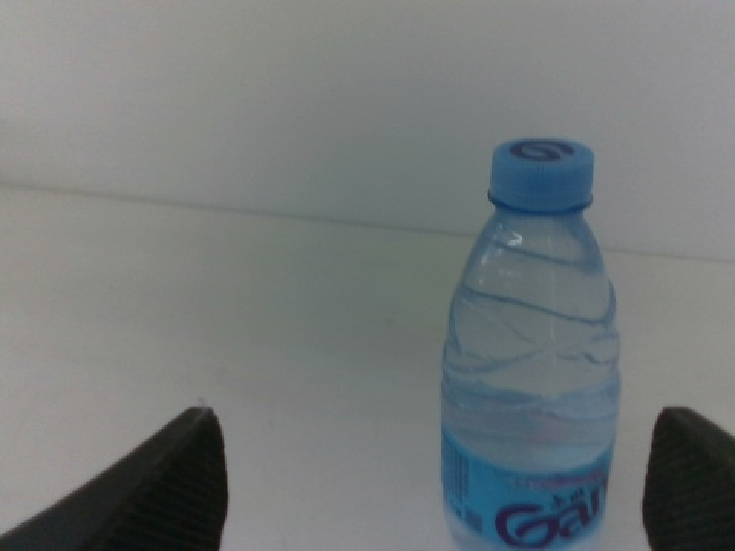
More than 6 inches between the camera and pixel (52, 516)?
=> no
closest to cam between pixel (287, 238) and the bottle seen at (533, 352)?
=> That's the bottle seen at (533, 352).
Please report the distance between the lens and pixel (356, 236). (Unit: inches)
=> Approximately 22.6 inches.
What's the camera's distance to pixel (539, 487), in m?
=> Roughly 0.240 metres.
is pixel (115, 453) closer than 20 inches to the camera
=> yes
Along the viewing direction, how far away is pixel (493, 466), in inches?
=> Around 9.5 inches.
